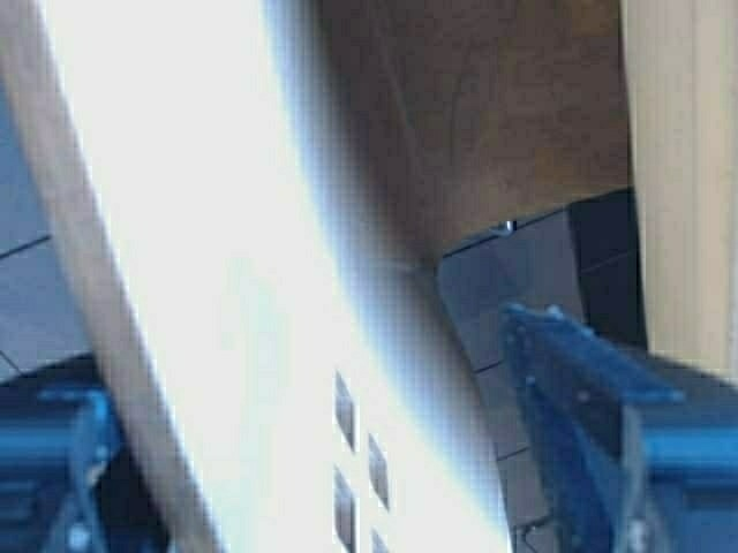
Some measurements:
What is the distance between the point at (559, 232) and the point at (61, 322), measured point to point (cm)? 66.5cm
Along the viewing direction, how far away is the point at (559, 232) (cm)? 101.1cm
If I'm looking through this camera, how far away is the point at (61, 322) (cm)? 99.1cm
